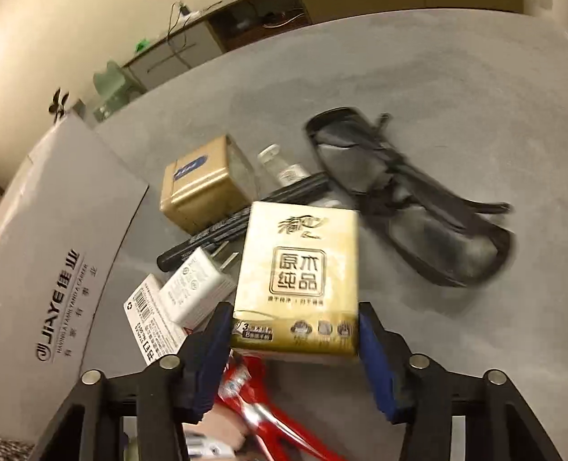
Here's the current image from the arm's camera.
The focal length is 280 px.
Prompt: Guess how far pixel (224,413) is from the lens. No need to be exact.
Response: around 11 cm

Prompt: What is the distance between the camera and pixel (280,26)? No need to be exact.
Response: around 115 cm

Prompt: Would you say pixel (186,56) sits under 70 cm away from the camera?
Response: no

